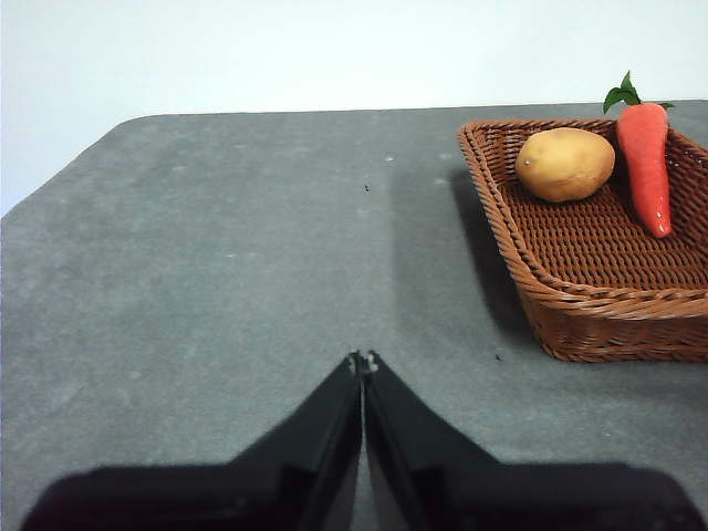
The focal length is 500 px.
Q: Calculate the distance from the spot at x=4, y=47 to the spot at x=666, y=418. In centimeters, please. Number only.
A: 84.6
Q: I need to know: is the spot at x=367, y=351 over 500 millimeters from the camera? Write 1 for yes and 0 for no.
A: 0
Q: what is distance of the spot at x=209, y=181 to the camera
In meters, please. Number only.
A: 0.527
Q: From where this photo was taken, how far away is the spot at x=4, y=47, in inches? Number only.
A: 26.5
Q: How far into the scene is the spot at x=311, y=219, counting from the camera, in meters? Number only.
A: 0.454
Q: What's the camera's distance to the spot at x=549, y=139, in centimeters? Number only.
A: 41.3
